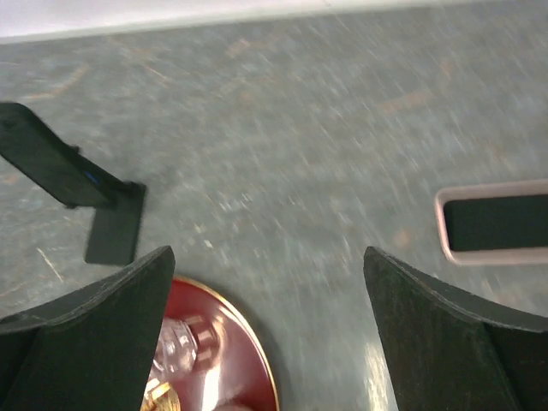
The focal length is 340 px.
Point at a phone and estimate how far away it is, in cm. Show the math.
Location: (490, 223)
Edges: (491, 184), (493, 263)
Span in the image = √((493 - 491)² + (263 - 184)²) = 79 px
True span ≈ 8.9 cm
Depth = focal length × true span / span in the image = 340 × 8.9 / 79 = 38.3 cm
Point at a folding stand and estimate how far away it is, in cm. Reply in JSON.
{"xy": [52, 163], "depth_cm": 33.0}
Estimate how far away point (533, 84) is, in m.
0.399
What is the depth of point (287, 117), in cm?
45.1
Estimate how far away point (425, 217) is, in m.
0.379
